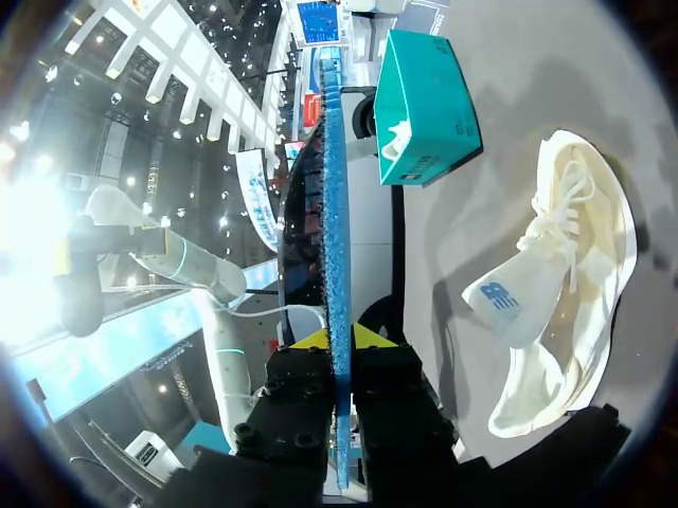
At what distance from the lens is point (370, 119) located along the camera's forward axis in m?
2.630

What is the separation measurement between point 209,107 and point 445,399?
788.1 centimetres

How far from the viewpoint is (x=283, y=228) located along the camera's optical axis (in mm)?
2723

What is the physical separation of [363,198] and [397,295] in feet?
4.101

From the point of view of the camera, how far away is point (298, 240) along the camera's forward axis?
9.350 ft

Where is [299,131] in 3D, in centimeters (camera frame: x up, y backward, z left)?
(369.0, -665.8, 146.3)

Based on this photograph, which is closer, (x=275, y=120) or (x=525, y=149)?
(x=525, y=149)

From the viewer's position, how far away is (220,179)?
5.999 meters

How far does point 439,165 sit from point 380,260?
224.5 centimetres

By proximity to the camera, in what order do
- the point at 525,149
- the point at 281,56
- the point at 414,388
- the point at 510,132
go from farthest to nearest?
the point at 281,56
the point at 510,132
the point at 525,149
the point at 414,388

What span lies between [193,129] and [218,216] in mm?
2793

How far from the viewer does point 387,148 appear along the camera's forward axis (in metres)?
0.580

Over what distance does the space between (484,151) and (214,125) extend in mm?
7442

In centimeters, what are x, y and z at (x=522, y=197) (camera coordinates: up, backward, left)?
(6.5, -23.6, -25.0)

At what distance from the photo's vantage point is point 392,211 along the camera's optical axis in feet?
8.706

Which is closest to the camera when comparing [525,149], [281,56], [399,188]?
[525,149]

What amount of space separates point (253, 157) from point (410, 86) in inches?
272.41

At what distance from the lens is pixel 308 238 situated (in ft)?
9.590

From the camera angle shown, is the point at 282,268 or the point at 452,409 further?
the point at 282,268

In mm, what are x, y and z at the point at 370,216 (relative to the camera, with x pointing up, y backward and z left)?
(325, -2645, -314)

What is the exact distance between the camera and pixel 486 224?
0.340 metres

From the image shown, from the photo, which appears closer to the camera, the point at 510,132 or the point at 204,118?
the point at 510,132

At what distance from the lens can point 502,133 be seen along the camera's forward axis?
0.255 meters
